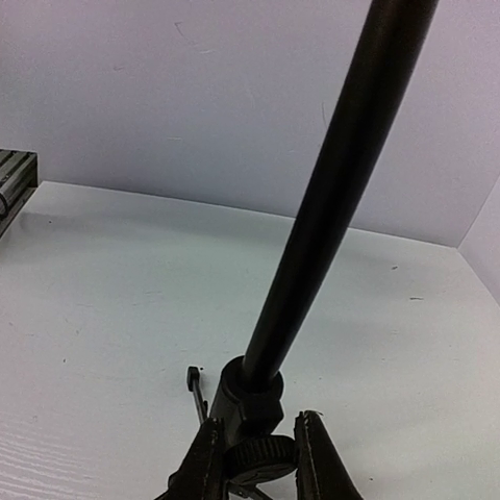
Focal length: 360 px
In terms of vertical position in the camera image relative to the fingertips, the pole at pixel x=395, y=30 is further up.
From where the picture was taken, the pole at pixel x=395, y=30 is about 4.6 centimetres away.
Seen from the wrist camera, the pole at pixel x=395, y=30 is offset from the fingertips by 2.2 centimetres right.
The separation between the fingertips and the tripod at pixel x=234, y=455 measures 1.0 centimetres.
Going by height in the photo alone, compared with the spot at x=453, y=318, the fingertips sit lower.
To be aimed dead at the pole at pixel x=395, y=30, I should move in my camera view up.
